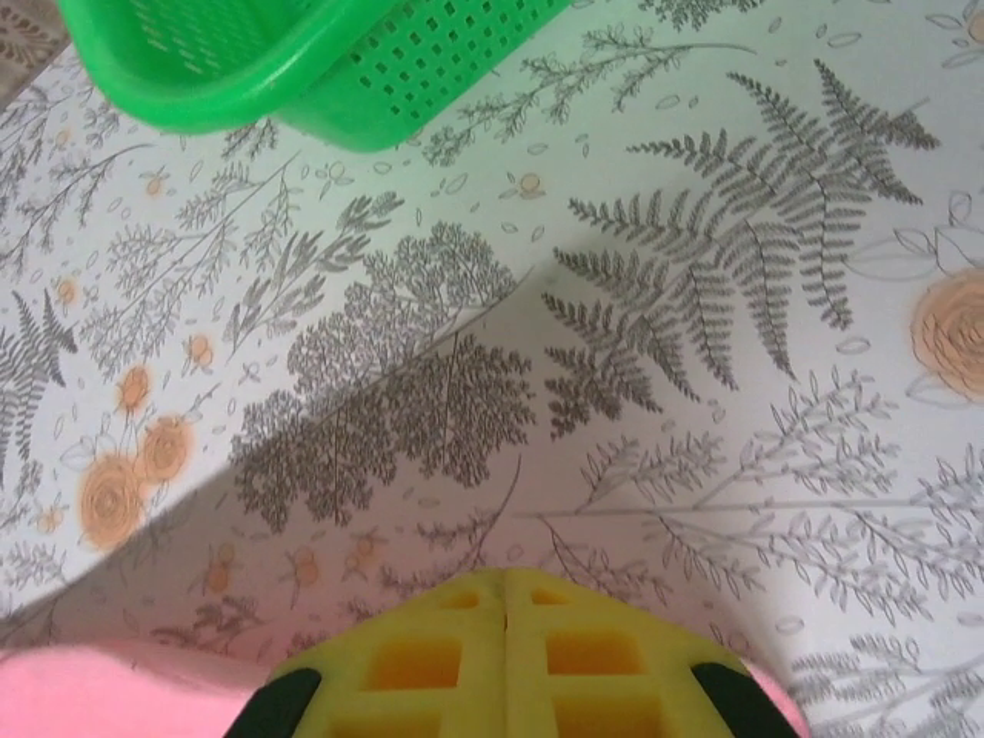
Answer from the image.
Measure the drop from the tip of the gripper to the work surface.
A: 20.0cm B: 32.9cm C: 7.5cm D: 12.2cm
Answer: D: 12.2cm
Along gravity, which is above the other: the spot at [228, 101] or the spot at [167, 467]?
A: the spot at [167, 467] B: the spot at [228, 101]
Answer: B: the spot at [228, 101]
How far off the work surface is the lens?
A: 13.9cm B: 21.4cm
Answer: B: 21.4cm
